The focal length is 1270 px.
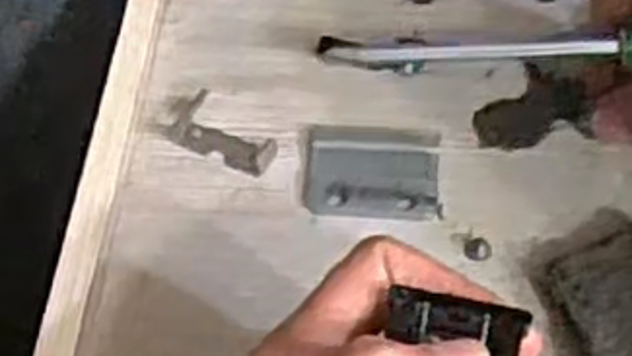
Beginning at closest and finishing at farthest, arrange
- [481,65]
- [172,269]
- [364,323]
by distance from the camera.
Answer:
[364,323], [172,269], [481,65]

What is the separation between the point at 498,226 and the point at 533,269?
22 mm

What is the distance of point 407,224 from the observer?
43.5cm

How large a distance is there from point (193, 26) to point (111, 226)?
0.101m

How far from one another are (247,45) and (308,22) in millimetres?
27

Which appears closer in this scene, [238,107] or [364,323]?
[364,323]

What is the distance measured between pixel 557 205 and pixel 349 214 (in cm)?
7.4

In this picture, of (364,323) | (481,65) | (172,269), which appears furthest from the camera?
(481,65)

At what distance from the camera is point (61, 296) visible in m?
0.406

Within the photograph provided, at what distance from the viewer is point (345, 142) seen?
458 millimetres

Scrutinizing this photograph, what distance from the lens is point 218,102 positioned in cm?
47.1

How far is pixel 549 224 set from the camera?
437 millimetres

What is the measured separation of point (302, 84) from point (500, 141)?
0.252ft

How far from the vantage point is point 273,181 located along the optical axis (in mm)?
450

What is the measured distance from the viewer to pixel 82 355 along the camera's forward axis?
407mm

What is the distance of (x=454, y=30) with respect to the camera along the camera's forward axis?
49.1 centimetres

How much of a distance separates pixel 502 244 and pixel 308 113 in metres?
0.088

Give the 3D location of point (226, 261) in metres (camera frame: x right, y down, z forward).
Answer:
(-0.030, 0.028, 0.433)

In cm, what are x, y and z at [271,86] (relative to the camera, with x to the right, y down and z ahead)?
(-1.7, -3.4, 47.6)

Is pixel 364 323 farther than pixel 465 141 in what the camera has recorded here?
No

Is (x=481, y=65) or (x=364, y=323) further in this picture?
(x=481, y=65)

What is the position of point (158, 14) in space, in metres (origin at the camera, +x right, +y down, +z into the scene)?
(-0.061, -0.063, 0.497)

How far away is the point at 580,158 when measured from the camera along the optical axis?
45.6 centimetres
